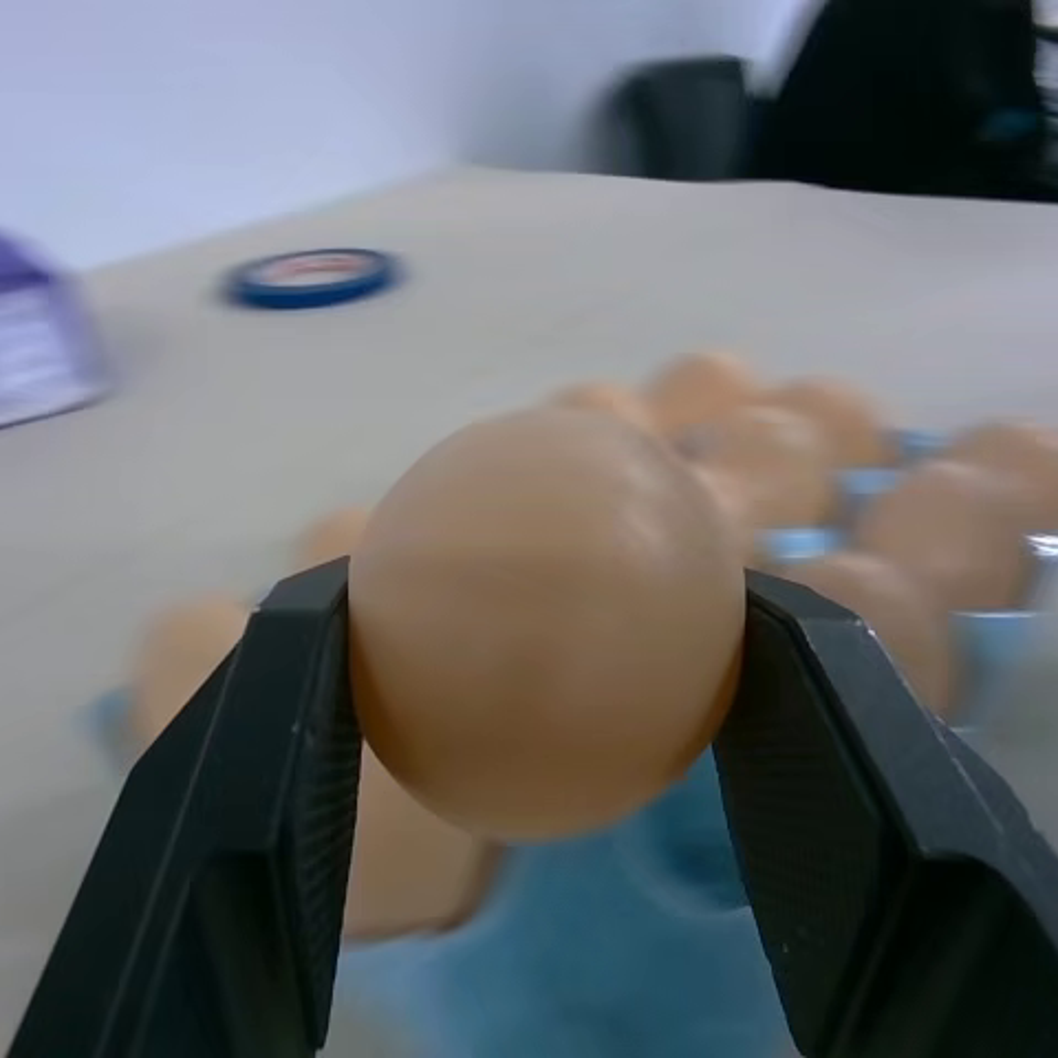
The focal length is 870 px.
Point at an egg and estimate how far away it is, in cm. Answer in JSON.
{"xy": [547, 585], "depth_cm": 8.1}
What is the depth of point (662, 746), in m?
0.083
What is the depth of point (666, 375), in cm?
28.8
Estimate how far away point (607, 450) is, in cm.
8.9
